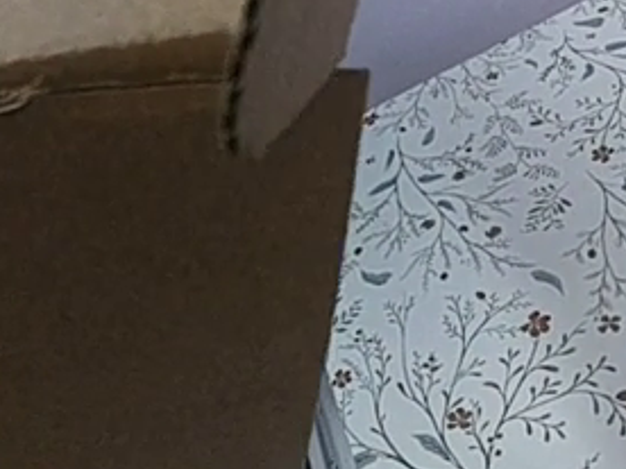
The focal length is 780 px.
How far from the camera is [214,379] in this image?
10.4 centimetres

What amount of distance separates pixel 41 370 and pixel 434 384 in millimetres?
389

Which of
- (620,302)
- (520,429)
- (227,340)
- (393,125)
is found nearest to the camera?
(227,340)

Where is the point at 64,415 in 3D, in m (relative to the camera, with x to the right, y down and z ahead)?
(-0.035, 0.026, 0.103)

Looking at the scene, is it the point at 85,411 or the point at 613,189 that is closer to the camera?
the point at 85,411

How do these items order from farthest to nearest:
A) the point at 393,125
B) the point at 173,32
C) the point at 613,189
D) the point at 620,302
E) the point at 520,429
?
the point at 393,125, the point at 613,189, the point at 620,302, the point at 520,429, the point at 173,32

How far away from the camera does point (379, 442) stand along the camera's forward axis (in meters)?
0.45

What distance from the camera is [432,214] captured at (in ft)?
1.93

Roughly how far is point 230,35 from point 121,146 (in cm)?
1.6

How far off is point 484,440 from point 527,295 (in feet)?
0.35

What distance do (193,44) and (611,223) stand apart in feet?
1.54

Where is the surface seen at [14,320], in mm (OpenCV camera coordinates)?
(-36, 11, 90)

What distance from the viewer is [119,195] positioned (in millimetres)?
81

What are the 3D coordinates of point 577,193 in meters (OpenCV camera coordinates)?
(0.189, -0.027, 0.532)

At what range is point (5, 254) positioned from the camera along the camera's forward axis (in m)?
0.08

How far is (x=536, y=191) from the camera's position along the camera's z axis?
1.816 ft

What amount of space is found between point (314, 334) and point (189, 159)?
34 millimetres

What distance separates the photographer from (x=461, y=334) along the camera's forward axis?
0.48m

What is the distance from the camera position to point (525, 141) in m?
0.60

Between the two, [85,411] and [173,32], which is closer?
[173,32]

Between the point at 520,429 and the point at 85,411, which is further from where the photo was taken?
the point at 520,429

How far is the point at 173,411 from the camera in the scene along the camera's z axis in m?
0.11

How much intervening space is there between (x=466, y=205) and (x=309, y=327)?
49.1cm
